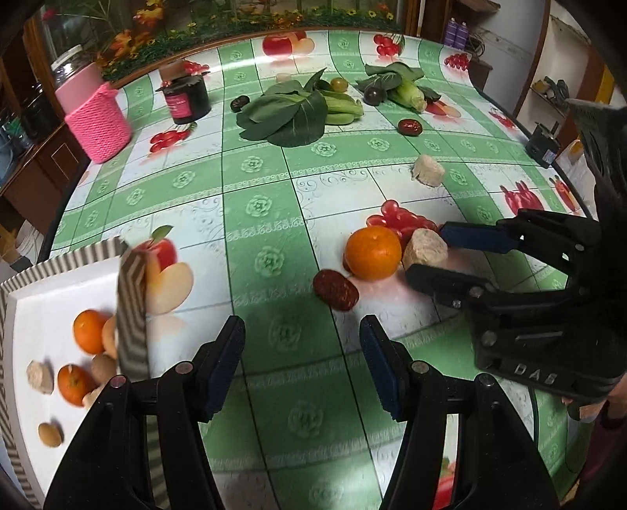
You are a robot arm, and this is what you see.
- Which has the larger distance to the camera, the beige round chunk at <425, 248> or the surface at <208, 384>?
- the beige round chunk at <425, 248>
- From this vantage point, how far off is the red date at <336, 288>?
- 0.133 m
